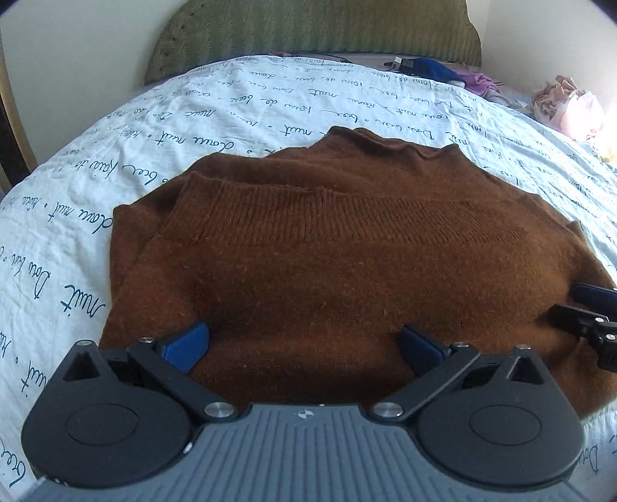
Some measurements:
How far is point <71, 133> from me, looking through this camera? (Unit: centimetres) 63.5 cm
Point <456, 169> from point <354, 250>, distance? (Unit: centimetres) 19.2 cm
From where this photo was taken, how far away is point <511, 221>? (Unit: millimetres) 221 mm
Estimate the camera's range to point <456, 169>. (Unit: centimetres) 27.6 cm
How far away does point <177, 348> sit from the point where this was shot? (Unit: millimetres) 101 mm
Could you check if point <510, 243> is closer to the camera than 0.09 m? no
